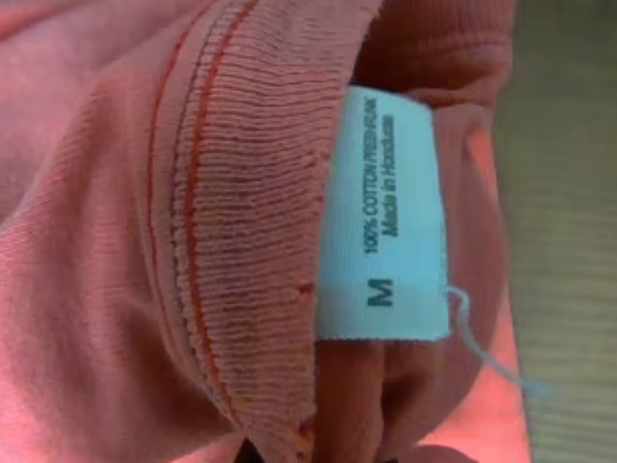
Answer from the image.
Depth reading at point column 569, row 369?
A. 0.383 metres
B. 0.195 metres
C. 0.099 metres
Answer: B. 0.195 metres
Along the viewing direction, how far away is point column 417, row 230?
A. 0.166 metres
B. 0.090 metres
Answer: B. 0.090 metres
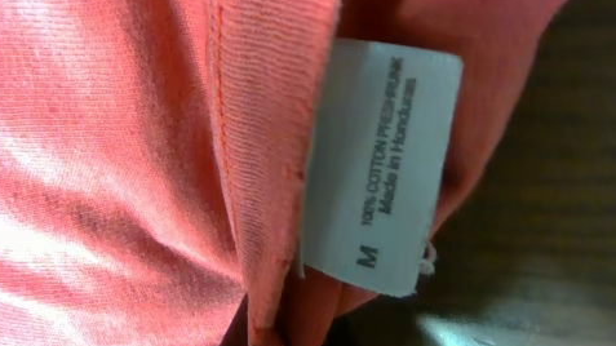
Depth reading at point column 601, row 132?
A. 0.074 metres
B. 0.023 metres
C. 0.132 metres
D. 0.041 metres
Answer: A. 0.074 metres
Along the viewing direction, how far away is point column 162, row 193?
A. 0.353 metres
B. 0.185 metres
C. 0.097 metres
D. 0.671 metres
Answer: C. 0.097 metres
